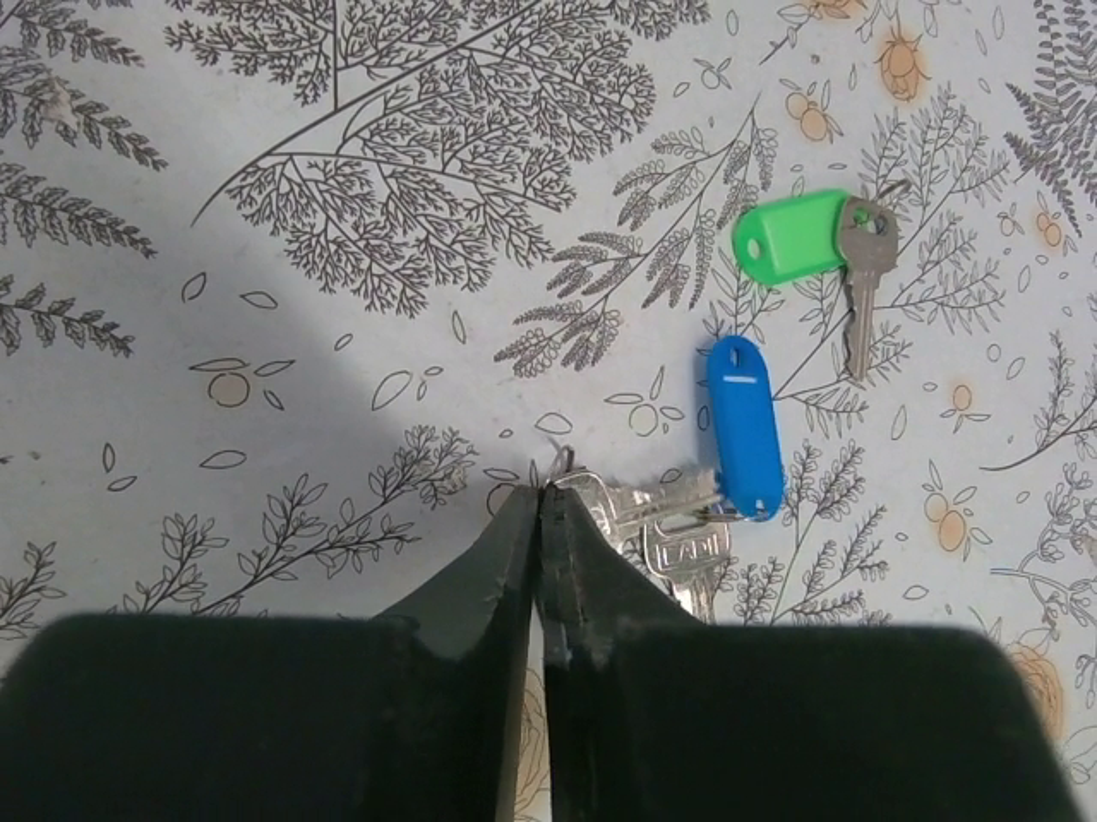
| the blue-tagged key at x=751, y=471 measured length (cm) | 5 |
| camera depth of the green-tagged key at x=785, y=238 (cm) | 19 |
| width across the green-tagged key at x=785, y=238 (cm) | 2 |
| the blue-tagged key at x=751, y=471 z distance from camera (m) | 0.17 |
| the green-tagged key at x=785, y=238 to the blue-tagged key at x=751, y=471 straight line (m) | 0.07 |
